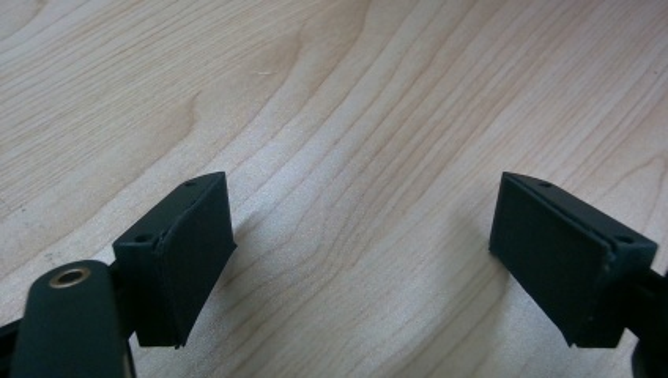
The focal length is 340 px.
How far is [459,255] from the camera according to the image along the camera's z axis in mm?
101

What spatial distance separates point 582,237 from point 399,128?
0.226 feet

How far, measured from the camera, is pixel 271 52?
0.450 ft

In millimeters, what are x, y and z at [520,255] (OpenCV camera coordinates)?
(44, 16, 80)

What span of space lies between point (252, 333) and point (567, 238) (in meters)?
0.078

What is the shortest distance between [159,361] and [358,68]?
116 millimetres

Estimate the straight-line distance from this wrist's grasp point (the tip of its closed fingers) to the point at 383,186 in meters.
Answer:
0.011

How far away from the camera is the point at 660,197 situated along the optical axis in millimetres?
108

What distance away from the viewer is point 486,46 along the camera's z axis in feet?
0.453

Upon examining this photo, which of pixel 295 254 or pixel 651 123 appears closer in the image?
pixel 295 254

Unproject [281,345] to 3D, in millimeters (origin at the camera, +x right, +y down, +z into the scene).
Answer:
(-14, 41, 90)

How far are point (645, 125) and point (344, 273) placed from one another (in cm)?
12.0

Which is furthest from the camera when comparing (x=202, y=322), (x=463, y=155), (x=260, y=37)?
(x=260, y=37)

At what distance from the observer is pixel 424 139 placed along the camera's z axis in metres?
0.118

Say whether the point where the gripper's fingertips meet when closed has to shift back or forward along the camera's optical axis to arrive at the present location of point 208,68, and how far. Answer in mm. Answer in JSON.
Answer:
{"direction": "forward", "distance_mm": 20}

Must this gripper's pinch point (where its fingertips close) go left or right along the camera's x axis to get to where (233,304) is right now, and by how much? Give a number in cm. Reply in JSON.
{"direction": "left", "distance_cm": 3.7}

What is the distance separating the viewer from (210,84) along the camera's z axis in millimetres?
130

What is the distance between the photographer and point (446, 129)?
12.0 centimetres

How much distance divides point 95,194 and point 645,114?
7.59 inches

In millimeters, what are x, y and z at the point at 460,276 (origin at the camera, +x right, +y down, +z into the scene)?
(36, 25, 98)

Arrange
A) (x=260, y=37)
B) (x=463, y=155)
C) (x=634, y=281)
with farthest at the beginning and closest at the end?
(x=260, y=37) → (x=463, y=155) → (x=634, y=281)

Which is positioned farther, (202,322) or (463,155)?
(463,155)

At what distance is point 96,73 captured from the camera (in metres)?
0.133

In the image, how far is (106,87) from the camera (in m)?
0.130

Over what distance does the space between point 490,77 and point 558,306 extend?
0.092 meters

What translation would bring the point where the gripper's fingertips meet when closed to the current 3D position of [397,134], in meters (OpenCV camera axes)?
(0.013, -0.026, 0.006)
